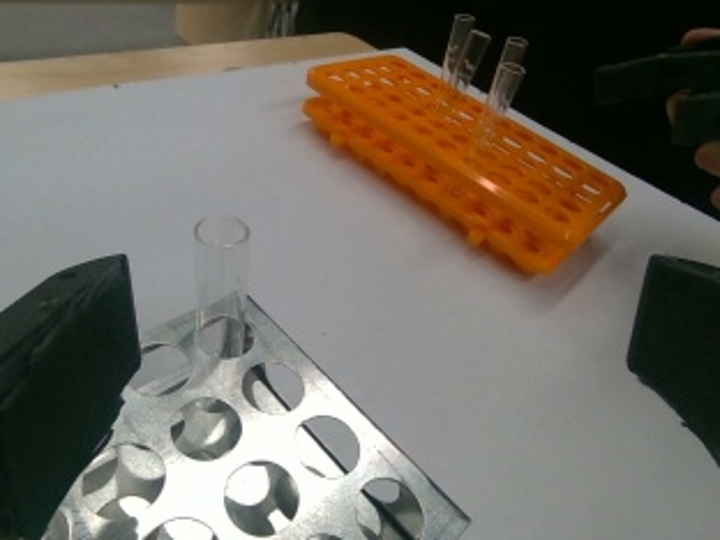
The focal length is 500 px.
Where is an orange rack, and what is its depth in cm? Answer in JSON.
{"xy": [504, 185], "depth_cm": 33.5}
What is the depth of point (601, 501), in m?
0.23
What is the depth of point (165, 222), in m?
0.30
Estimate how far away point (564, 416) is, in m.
0.27
